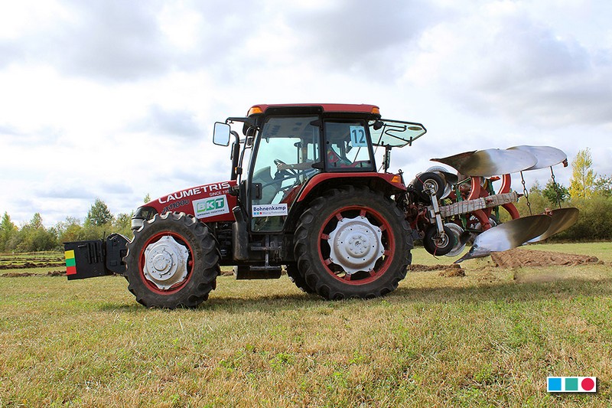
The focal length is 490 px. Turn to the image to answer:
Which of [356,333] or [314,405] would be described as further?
[356,333]

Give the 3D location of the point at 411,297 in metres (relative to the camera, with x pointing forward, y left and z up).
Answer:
(6.23, -1.34, -1.18)

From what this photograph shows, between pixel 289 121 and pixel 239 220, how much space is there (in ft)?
4.84

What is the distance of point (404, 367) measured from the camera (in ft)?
11.3

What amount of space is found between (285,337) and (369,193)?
2.83 metres

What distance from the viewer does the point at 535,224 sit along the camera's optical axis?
290 inches

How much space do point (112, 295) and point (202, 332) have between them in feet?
17.6

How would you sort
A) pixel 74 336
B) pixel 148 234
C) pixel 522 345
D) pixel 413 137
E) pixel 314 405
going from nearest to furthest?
pixel 314 405 < pixel 522 345 < pixel 74 336 < pixel 148 234 < pixel 413 137

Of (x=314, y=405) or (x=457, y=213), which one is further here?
(x=457, y=213)

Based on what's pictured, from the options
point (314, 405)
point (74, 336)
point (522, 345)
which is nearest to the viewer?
point (314, 405)

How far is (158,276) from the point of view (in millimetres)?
6203

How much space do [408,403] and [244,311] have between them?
3.07m

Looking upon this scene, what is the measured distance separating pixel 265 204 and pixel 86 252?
254 cm

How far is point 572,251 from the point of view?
72.9ft

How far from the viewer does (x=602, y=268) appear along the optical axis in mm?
9219

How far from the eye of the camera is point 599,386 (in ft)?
10.0

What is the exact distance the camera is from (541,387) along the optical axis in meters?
3.08

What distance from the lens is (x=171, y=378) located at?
3.38 meters

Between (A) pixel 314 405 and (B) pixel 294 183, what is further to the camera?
(B) pixel 294 183

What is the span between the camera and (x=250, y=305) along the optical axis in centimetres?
641

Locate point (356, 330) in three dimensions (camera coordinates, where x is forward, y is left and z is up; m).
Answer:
(4.32, -0.45, -1.11)

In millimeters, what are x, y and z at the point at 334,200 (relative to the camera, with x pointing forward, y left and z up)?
(6355, -372, 50)

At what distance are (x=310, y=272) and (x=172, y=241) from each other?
1.80m
